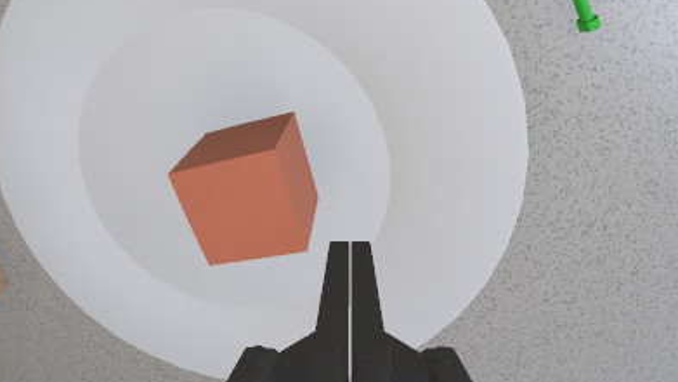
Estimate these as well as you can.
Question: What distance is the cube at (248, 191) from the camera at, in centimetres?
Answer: About 13.4 centimetres.

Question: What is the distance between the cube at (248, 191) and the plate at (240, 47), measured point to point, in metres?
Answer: I'd say 0.058 metres.

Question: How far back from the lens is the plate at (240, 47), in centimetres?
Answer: I'd estimate 14.9 centimetres.

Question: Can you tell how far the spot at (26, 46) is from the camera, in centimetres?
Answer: Depth: 14.0 centimetres.

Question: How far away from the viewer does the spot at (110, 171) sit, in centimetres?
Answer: That's 17.7 centimetres.

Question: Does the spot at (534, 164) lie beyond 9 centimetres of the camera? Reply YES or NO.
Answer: YES.

